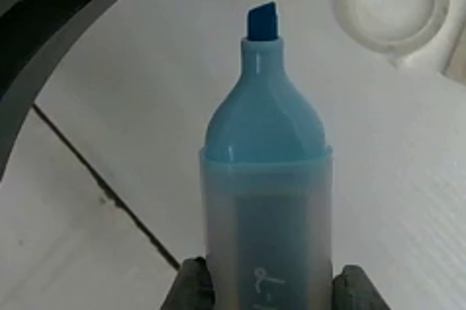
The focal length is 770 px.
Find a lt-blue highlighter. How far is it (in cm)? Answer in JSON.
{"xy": [267, 154], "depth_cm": 12.9}
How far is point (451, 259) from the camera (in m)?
0.369
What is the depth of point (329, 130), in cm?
37.5
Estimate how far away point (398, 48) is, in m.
0.361
